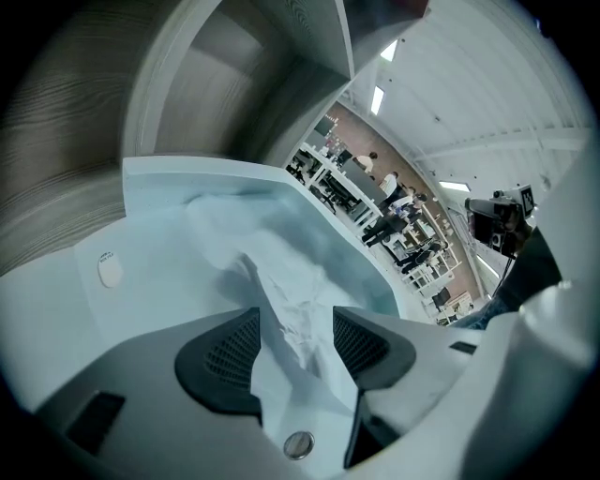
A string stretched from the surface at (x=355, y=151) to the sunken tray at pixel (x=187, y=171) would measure 532.1cm.
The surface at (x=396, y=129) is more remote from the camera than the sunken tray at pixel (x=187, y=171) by 290.3cm.
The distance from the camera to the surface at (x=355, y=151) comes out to 406.9cm.
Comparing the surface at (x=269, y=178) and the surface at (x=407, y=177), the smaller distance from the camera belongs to the surface at (x=269, y=178).
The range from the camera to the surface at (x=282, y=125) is 24.6cm.
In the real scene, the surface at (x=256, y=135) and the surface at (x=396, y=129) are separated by 498.8cm, point to point.
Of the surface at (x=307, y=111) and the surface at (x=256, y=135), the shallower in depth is the surface at (x=307, y=111).
